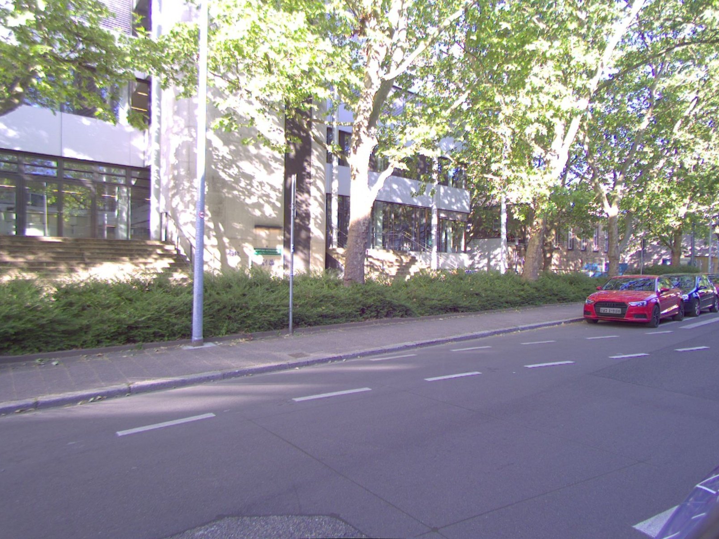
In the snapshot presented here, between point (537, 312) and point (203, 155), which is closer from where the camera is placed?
point (203, 155)

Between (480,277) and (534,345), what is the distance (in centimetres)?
675

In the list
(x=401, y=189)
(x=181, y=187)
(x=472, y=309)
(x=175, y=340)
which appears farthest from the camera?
(x=401, y=189)

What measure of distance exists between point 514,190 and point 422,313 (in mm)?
5869

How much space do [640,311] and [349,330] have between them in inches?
317

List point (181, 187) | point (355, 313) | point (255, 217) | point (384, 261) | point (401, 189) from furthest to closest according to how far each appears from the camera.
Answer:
point (401, 189) > point (384, 261) > point (255, 217) > point (181, 187) > point (355, 313)

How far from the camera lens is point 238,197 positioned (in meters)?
17.2

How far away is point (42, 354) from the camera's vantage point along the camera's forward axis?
6601 millimetres

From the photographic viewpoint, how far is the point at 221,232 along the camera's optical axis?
1671cm

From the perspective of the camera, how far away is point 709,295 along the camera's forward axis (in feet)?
52.2

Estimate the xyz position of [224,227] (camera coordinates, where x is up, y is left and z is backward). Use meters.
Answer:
(1.54, 5.13, -16.79)

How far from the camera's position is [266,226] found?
17845 millimetres

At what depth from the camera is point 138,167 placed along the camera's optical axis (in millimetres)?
19458

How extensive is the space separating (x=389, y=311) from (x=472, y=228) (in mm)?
34572

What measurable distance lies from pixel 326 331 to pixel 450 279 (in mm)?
6863

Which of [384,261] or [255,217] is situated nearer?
[255,217]

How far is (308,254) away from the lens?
19.3m

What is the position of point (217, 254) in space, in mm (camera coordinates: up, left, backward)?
(533, 5325, -16669)

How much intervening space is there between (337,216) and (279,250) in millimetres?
4182

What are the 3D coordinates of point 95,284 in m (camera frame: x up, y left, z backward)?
(-0.28, 4.93, -8.24)

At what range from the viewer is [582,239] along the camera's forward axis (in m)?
53.8

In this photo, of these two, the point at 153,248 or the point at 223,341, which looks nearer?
the point at 223,341

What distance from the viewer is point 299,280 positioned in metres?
11.4
